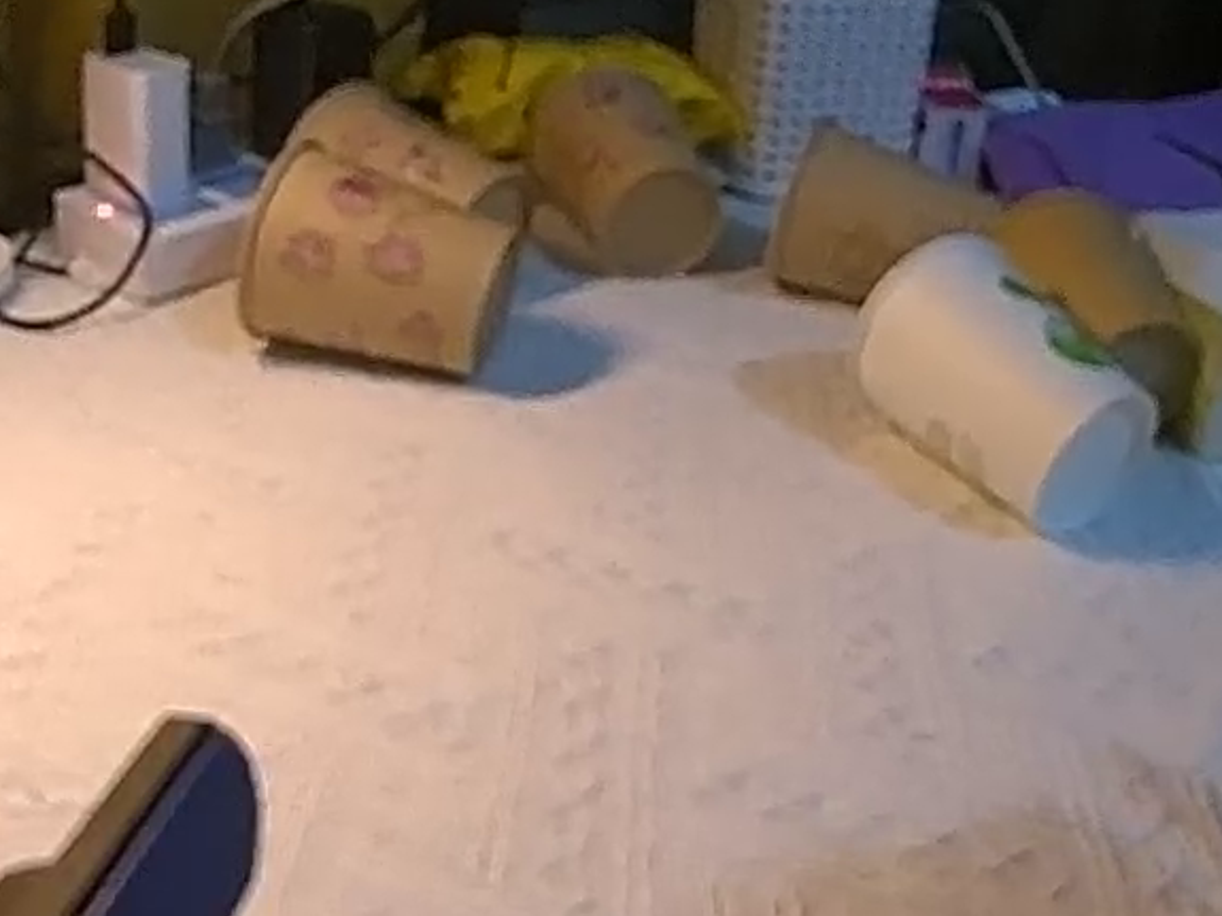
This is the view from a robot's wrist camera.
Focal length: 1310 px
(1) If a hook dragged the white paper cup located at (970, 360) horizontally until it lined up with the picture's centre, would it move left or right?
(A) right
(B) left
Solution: B
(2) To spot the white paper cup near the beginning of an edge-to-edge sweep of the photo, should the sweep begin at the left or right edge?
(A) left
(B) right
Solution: B
